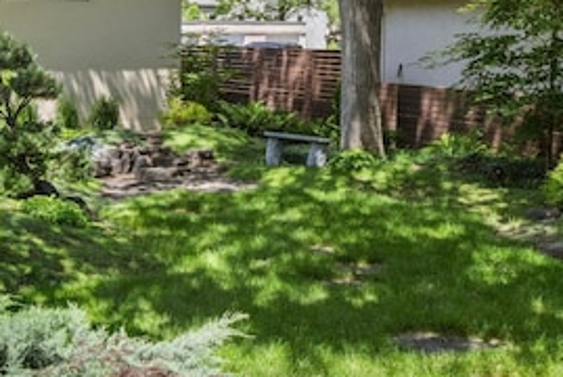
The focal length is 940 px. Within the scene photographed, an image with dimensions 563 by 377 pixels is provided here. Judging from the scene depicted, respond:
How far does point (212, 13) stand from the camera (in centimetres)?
4449

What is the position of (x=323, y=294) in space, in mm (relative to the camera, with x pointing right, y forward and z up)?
(273, 6409, -710)

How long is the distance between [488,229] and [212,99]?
331 inches

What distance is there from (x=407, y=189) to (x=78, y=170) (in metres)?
3.74

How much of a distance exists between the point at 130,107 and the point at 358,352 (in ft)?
36.6

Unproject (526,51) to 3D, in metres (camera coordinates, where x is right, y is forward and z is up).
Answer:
(2.87, 11.55, 1.63)

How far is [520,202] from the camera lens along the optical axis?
980cm

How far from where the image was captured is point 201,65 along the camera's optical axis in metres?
16.4

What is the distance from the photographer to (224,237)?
26.3ft

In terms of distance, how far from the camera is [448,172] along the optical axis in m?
11.4

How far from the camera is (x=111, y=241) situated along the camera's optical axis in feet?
25.2

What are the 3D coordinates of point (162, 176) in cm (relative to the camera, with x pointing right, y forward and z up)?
(-150, 1173, 14)

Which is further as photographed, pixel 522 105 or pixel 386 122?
pixel 386 122

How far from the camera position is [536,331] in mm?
5726

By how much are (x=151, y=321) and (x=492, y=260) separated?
9.85 feet

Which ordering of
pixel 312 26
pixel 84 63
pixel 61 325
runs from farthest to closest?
pixel 312 26, pixel 84 63, pixel 61 325

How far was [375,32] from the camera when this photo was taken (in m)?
13.0

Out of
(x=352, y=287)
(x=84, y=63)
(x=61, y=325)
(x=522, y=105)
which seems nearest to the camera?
(x=61, y=325)

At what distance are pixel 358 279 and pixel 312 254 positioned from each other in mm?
670

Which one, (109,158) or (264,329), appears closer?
(264,329)

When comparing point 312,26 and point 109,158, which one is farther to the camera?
point 312,26

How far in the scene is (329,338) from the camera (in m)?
5.45

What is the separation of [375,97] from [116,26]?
4900 millimetres
